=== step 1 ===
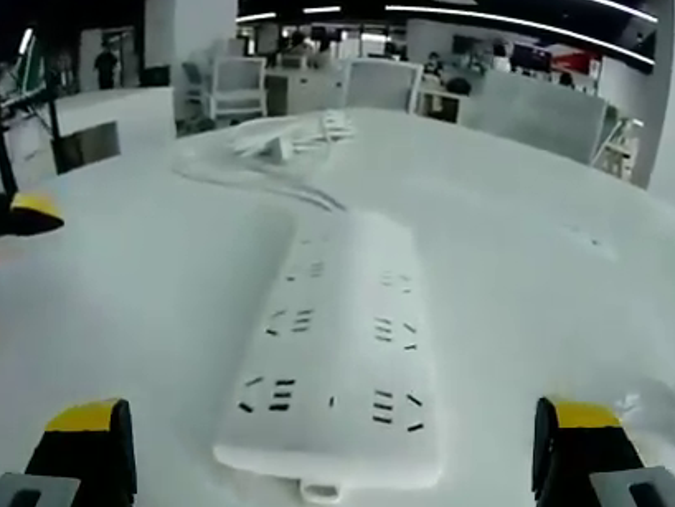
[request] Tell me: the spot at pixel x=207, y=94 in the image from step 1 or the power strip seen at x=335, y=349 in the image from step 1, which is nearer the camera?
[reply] power strip seen at x=335, y=349 in the image from step 1
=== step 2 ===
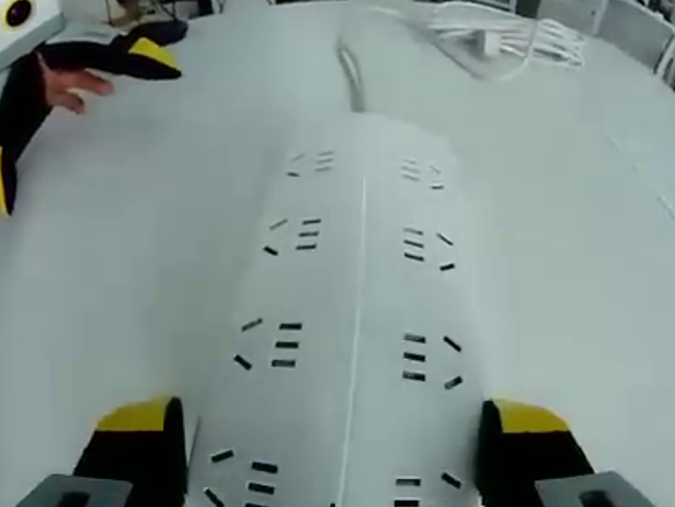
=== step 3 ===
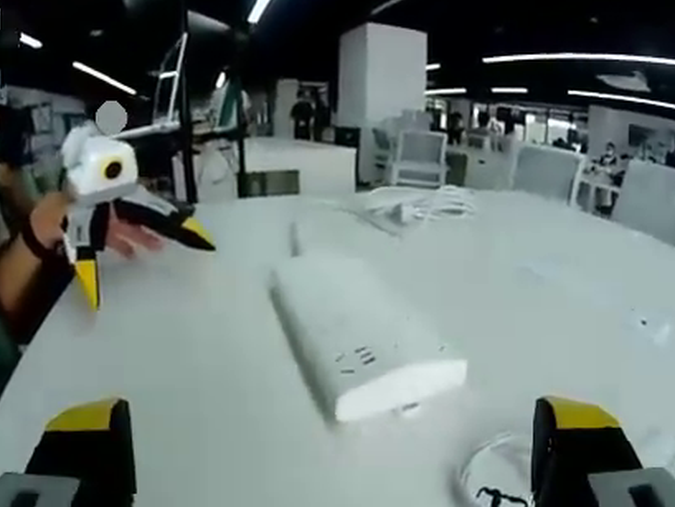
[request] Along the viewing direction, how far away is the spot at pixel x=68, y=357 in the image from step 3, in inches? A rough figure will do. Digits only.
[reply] 8
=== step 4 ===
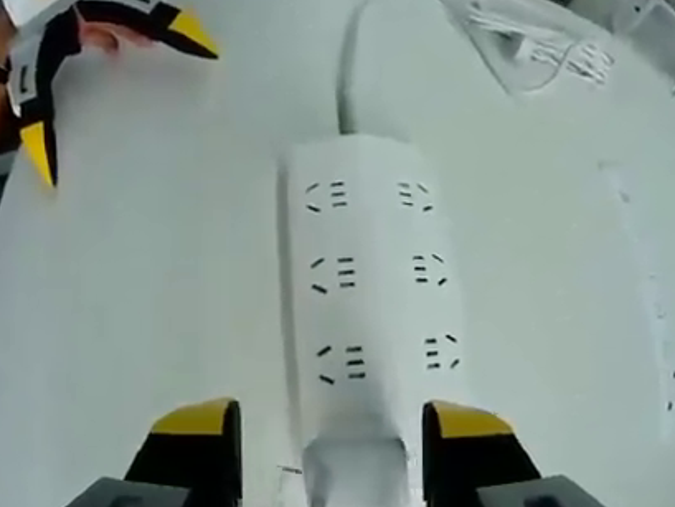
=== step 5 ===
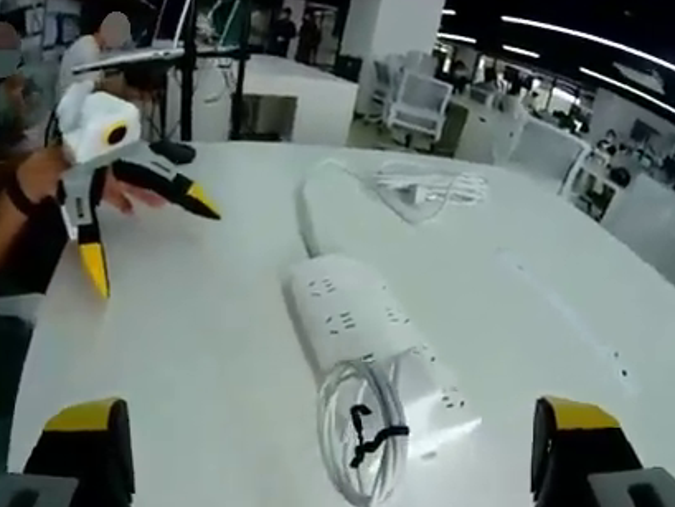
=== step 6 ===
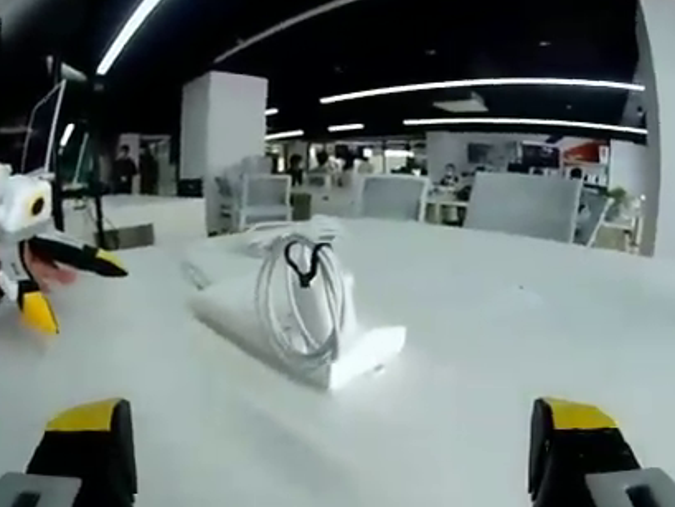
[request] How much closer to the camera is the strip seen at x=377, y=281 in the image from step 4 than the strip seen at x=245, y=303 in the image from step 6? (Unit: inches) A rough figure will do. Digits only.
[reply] 6
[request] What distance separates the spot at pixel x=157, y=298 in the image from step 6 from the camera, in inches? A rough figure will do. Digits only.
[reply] 16
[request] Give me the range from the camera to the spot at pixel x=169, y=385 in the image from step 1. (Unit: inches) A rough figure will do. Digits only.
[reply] 6
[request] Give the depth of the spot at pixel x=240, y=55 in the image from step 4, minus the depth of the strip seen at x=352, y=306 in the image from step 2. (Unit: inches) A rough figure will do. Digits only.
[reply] 5
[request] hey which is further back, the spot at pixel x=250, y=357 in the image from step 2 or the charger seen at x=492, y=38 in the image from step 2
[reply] charger seen at x=492, y=38 in the image from step 2
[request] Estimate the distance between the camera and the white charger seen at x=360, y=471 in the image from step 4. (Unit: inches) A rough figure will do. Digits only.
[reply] 4
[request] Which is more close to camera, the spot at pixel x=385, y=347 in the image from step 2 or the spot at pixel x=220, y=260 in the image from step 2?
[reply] spot at pixel x=385, y=347 in the image from step 2
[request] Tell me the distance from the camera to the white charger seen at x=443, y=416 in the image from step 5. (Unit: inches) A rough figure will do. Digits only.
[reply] 8
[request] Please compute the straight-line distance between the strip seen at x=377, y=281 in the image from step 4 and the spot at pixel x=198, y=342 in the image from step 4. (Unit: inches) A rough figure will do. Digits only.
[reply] 4
